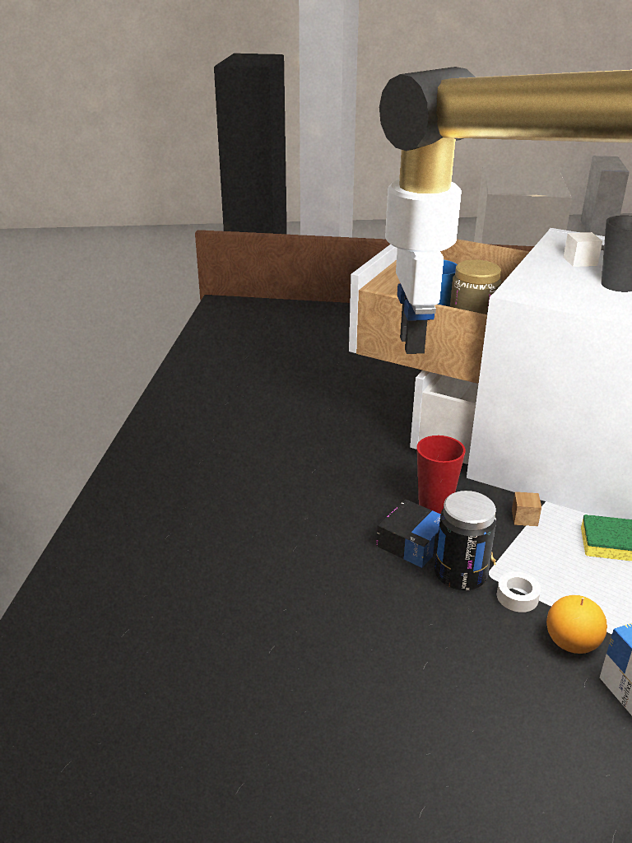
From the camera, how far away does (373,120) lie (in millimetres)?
3978

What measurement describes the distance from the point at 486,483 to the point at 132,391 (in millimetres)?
1752

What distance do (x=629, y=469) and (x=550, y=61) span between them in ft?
11.263

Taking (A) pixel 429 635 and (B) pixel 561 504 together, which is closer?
(A) pixel 429 635

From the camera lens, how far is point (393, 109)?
709 mm

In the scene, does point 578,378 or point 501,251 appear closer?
point 578,378

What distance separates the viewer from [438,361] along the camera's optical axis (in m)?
1.169

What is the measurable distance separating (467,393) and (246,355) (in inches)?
17.25

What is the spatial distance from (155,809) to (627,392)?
74.1 cm

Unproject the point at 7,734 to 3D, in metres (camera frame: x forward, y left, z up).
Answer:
(0.837, 0.323, -0.328)

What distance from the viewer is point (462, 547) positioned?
0.975 meters

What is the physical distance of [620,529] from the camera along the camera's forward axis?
1081mm

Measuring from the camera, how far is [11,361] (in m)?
2.886

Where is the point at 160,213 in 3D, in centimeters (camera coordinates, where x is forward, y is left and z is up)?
(413.3, 80.7, 107.5)

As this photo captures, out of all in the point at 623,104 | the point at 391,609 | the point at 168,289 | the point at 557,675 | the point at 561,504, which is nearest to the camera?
the point at 623,104

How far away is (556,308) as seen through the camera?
3.386ft

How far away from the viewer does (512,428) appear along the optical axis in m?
1.141
